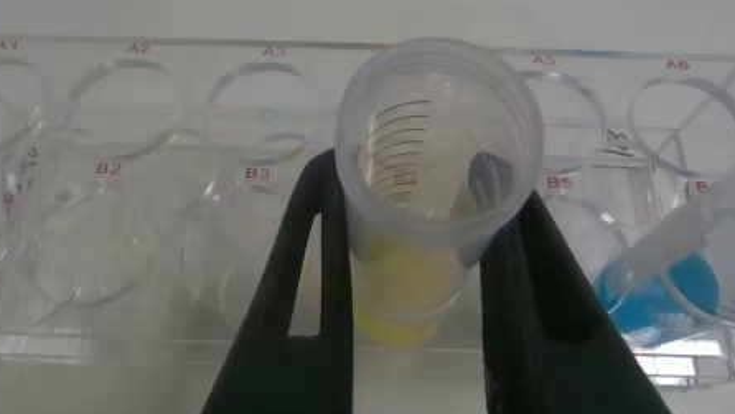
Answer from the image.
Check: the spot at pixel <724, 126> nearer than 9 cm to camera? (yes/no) no
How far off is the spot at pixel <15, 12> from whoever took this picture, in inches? Looks like 9.3 in.
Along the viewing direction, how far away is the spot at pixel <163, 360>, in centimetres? About 17.7 cm.
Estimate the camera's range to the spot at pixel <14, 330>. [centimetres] The spot at pixel <14, 330> sits about 18.0 cm away.
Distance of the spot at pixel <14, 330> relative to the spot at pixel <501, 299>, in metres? Close to 0.169 m.
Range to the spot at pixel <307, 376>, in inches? 3.1 in from the camera.
